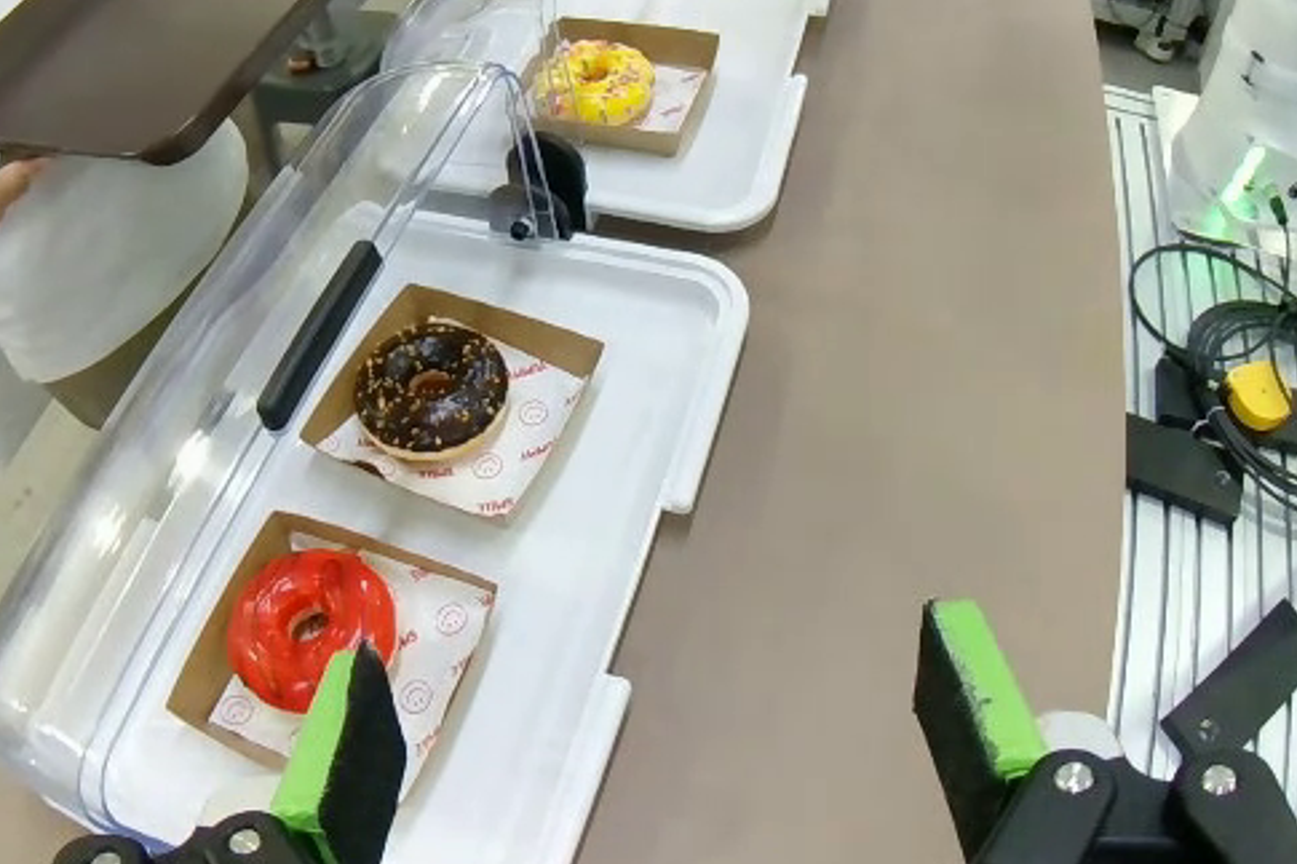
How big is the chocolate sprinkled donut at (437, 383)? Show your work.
Actual size ≈ 8.9 cm
Edges: (357, 390), (506, 390)
Size in pixels = 506 − 357 = 149 px
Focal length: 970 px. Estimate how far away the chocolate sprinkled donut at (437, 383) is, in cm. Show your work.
Depth = focal length × actual size ÷ size in pixels = 970 × 8.9 ÷ 149 = 57.9 cm
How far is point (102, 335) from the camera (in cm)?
75.8
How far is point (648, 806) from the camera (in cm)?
44.1
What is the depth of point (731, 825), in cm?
43.1
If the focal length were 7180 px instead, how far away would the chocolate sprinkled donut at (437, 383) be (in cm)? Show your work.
Depth = focal length × actual size ÷ size in pixels = 7180 × 8.9 ÷ 149 = 428.9 cm
